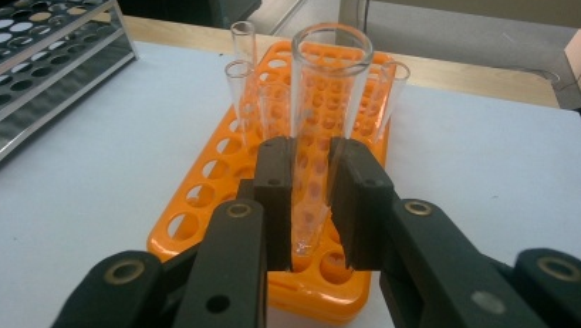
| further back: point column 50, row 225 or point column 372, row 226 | point column 50, row 225 |
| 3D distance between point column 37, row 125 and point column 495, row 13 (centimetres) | 145.9 |
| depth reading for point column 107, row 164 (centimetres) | 27.5 |
